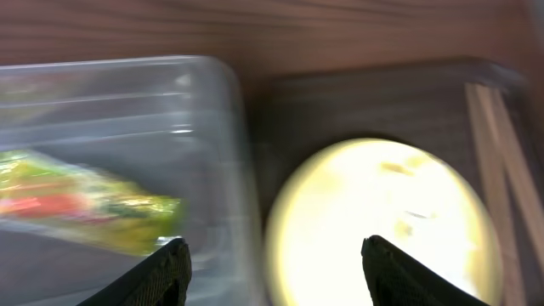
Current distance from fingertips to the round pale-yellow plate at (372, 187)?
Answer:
17.2 centimeters
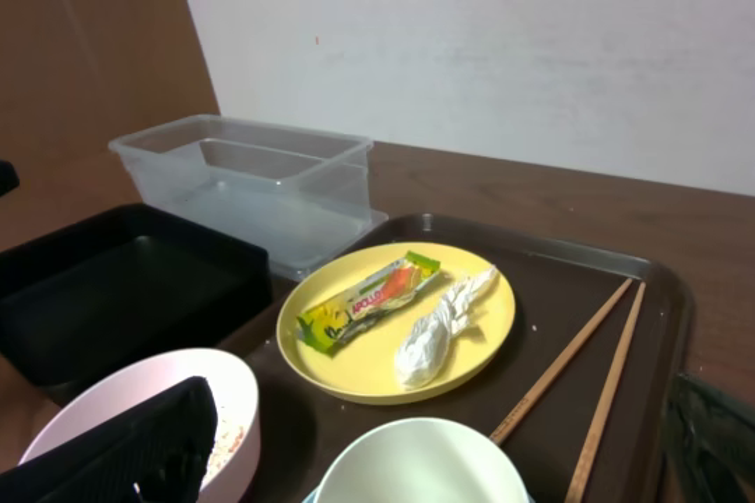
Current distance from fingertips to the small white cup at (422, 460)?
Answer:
13.8 centimeters
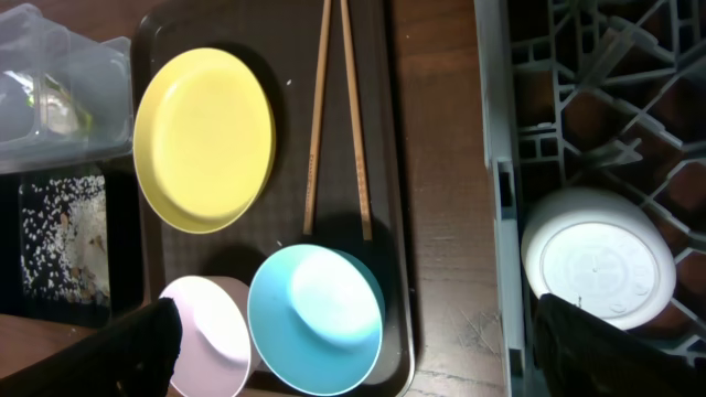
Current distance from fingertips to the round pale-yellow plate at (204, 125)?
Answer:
33.7 centimeters
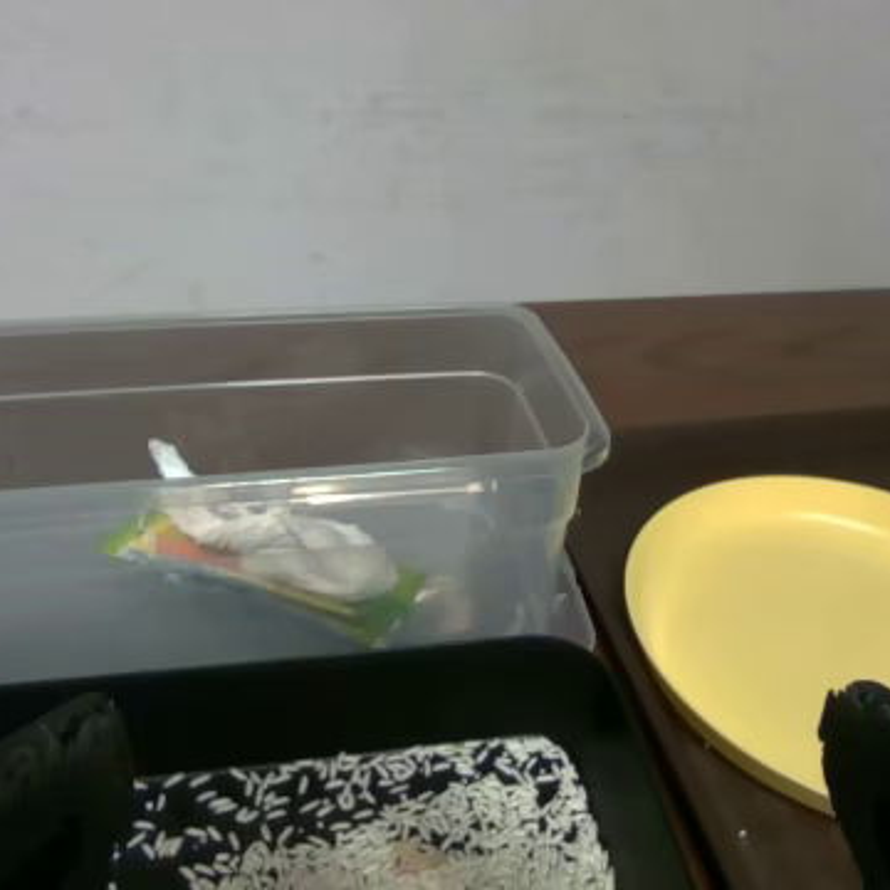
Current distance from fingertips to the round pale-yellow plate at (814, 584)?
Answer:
30.0 centimeters
